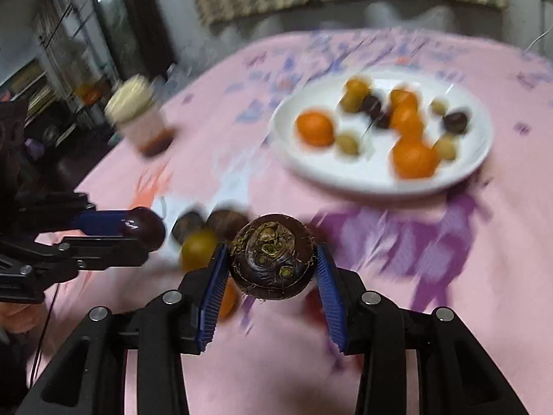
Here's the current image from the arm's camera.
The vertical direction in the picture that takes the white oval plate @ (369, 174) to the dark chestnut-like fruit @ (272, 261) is down.
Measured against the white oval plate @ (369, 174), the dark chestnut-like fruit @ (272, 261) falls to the left in the image.
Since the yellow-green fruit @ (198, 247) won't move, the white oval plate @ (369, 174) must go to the left in the image to meet it.
